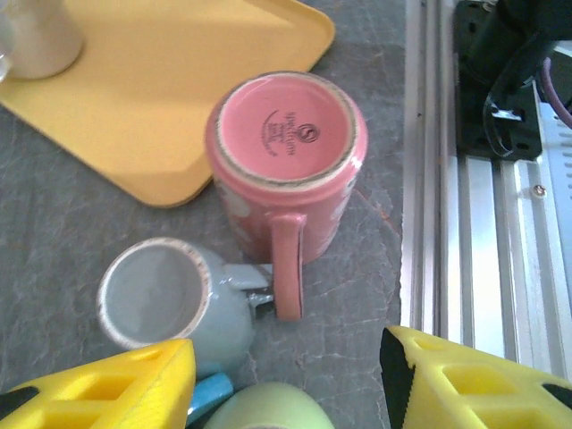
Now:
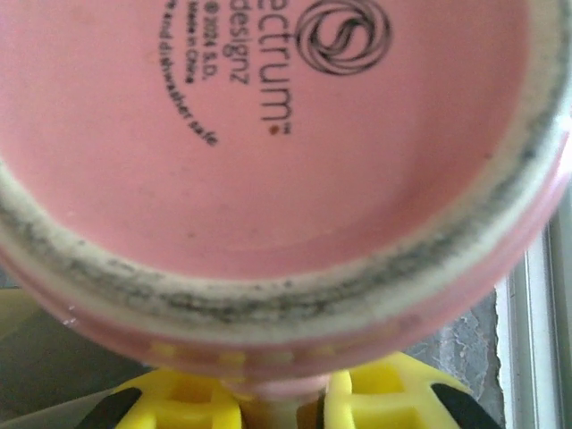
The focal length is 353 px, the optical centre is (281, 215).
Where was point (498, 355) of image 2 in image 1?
[400, 282]
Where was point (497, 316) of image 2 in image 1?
[401, 263]
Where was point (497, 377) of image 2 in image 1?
[398, 293]
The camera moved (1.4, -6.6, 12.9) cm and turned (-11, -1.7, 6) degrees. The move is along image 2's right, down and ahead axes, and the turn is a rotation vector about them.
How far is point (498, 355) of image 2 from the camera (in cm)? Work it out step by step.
In image 1: (400, 282)
Lens distortion: small
With the camera's turn undone = (400, 282) rotated by (11, 1.7, -6) degrees = (413, 201)
Parallax in y = 201 - 355 = -154 px
Pixels from centre = 201 - 215 = -14 px
Depth = (focal length * move down - pixels from centre * move ahead) / parallax = (353 * (-6.6) - (-14) * 12.9) / (-154) = (-2329.8 - (-180.6)) / (-154) = -2149.2 / (-154) = 14.0 cm
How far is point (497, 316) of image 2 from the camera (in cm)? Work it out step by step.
In image 1: (401, 263)
Lens distortion: small
With the camera's turn undone = (401, 263) rotated by (11, 1.7, -6) degrees = (413, 182)
Parallax in y = 182 - 316 = -134 px
Pixels from centre = 182 - 215 = -33 px
Depth = (focal length * move down - pixels from centre * move ahead) / parallax = (353 * (-6.6) - (-33) * 12.9) / (-134) = (-2329.8 - (-425.7)) / (-134) = -1904.1 / (-134) = 14.2 cm
